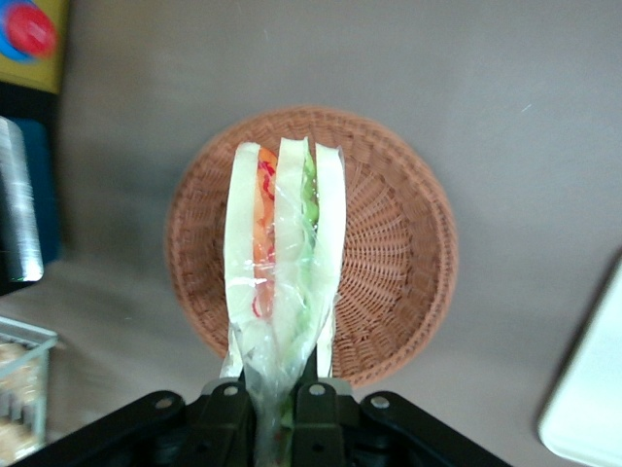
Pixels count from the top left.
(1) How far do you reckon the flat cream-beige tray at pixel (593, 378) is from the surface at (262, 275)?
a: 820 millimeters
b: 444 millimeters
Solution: b
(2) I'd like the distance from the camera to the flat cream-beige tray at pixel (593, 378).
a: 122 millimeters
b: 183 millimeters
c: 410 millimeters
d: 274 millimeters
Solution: c
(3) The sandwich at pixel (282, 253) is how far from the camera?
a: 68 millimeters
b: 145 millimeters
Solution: b
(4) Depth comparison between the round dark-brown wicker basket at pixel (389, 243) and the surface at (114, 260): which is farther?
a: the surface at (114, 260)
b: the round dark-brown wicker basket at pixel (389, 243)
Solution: a
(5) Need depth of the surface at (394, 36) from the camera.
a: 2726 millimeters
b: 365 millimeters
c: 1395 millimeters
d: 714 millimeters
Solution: b
